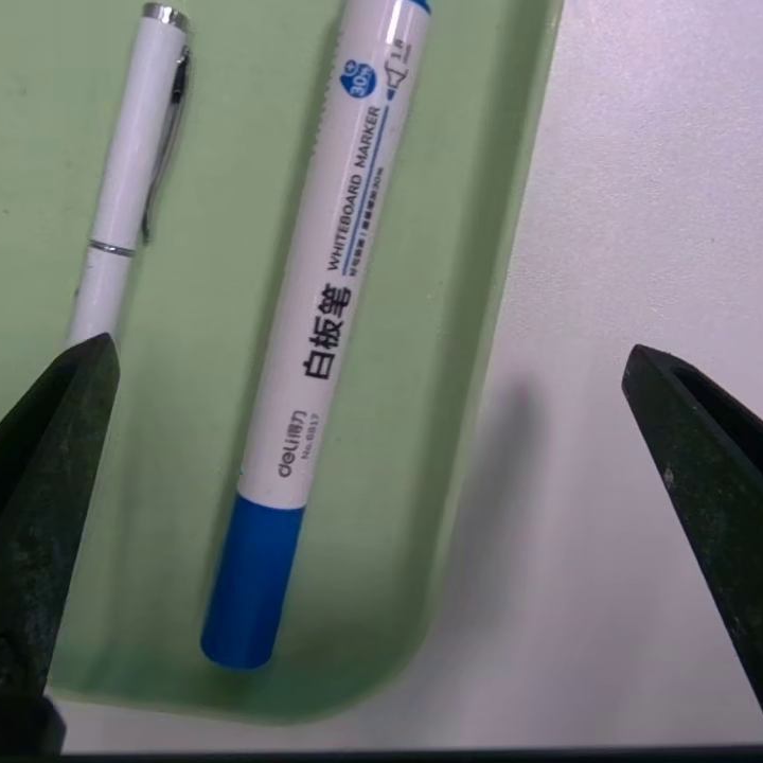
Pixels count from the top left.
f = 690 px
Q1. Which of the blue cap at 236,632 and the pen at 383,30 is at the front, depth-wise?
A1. pen

